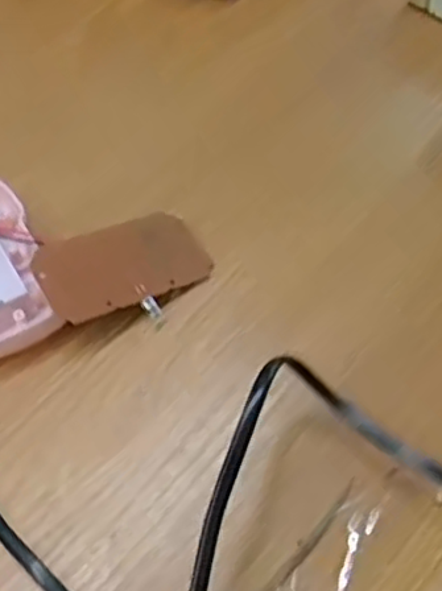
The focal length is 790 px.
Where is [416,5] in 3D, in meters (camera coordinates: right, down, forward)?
(0.110, -0.164, 0.447)

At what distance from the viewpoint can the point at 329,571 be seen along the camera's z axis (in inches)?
10.25

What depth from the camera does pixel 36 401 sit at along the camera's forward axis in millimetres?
298

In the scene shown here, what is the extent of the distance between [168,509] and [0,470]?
6.2 centimetres

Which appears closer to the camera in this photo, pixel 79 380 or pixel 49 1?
pixel 79 380

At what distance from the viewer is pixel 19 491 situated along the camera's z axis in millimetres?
276

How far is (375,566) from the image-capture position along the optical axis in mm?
263

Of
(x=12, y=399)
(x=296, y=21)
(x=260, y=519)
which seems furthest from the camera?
(x=296, y=21)

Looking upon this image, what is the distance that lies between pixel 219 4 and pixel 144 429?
0.921 ft

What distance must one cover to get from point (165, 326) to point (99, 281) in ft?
0.107

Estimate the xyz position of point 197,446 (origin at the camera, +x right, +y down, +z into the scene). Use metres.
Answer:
(-0.009, 0.054, 0.288)

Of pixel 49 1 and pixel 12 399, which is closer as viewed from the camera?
pixel 12 399

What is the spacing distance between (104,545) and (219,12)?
321 millimetres

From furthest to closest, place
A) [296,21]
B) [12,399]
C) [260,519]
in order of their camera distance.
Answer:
[296,21] > [12,399] > [260,519]

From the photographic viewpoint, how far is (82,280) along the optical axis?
313 mm

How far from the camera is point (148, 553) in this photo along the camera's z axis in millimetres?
264

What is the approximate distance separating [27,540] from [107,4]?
338 mm

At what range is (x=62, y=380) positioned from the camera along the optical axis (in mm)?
304

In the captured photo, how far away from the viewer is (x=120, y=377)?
304 mm

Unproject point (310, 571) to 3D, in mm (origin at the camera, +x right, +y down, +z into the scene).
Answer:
(28, 88, 261)

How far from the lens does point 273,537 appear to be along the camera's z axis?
26.8 centimetres

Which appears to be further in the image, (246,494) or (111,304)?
(111,304)

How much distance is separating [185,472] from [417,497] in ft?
0.259
